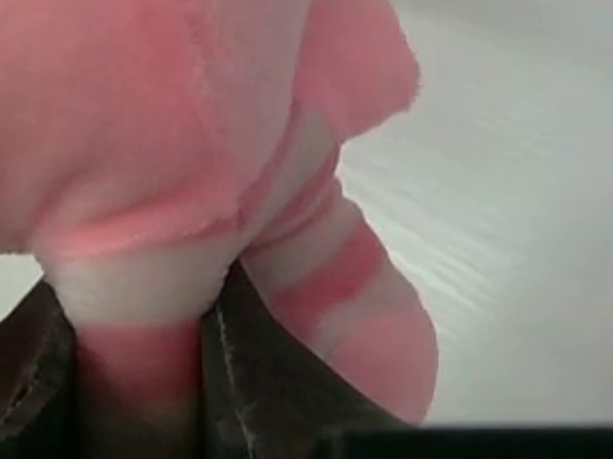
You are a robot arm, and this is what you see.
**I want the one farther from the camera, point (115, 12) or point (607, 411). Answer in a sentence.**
That would be point (607, 411).

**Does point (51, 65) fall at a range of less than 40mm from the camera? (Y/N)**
N.

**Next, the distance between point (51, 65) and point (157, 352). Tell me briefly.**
Close to 36mm.

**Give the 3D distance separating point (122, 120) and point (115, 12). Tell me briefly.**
Estimated: 12mm.

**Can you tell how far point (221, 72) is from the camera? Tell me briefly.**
About 100mm from the camera.

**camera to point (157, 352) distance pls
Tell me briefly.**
About 106mm.

